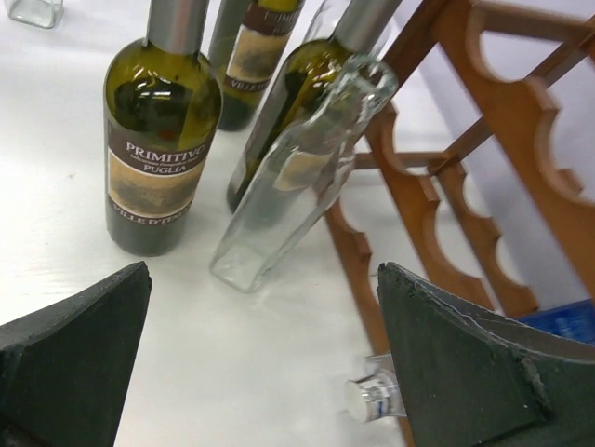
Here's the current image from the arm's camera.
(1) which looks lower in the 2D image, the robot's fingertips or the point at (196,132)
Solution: the robot's fingertips
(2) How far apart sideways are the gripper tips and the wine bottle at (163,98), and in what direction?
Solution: 2.2 in left
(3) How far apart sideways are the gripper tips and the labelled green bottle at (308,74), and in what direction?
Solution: 1.2 in right
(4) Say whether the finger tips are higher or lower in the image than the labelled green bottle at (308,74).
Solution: lower
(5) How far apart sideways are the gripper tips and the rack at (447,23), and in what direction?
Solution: 5.4 in right
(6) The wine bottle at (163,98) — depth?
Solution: 8.9 in
